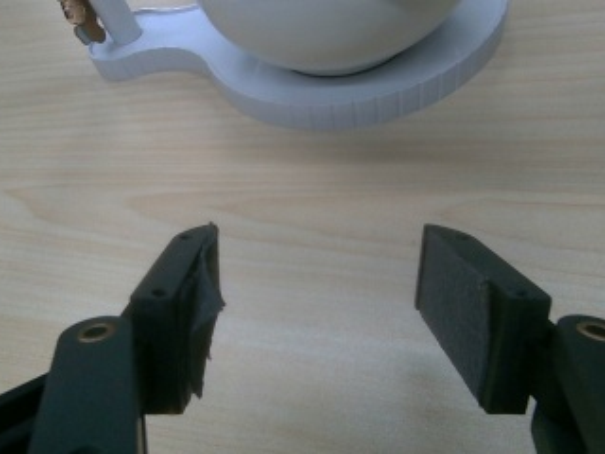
What's the range from the camera to the spot at (188,265) (cm)?
Answer:
8.0
please estimate depth for the spot at (286,428)
In cm, please.
Answer:
13.5
What's the z-distance of the spot at (439,256) from the camera (cm)?
Answer:
9.5
